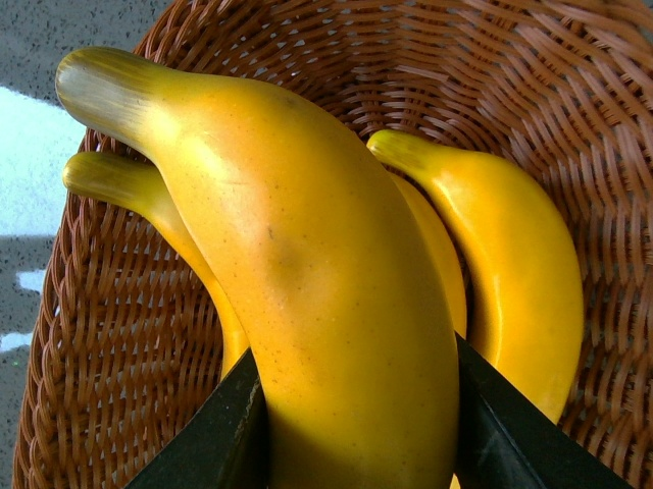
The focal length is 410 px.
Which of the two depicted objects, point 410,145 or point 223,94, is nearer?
point 223,94

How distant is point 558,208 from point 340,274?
0.481 feet

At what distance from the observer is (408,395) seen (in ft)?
0.22

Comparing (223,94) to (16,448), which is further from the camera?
(16,448)

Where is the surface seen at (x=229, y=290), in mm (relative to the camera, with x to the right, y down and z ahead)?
(-17, 7, 71)

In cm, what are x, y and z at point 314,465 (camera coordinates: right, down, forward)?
(-0.2, 3.6, 6.8)

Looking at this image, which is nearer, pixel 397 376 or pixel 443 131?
pixel 397 376

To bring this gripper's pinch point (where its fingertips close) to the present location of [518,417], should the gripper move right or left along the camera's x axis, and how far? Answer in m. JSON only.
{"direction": "right", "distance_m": 0.025}

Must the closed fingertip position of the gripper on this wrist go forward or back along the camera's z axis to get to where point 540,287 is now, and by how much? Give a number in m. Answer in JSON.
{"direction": "forward", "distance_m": 0.049}

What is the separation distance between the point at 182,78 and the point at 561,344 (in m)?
0.15

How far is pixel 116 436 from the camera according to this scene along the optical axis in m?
0.19

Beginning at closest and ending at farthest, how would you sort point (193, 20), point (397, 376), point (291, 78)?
point (397, 376) → point (193, 20) → point (291, 78)

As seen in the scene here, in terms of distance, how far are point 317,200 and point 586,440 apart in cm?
16.5

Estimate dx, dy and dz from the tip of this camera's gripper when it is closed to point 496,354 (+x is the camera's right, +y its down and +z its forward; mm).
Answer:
(57, 18, 54)

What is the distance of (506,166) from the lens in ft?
0.52

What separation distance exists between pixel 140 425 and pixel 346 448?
0.17 meters

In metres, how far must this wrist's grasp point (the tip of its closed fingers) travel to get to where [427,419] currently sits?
0.04

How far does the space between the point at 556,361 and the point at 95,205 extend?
18.5 cm

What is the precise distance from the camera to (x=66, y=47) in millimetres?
228

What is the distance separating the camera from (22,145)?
0.768 feet

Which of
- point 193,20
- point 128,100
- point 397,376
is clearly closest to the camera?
point 397,376

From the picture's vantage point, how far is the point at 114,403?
187 mm

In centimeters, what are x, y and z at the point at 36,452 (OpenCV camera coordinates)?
(-11.8, 8.3, 16.4)

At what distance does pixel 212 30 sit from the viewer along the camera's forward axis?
0.504 feet

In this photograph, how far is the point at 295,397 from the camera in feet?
0.22

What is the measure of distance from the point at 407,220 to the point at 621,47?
0.374 feet

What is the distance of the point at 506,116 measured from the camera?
6.88 inches
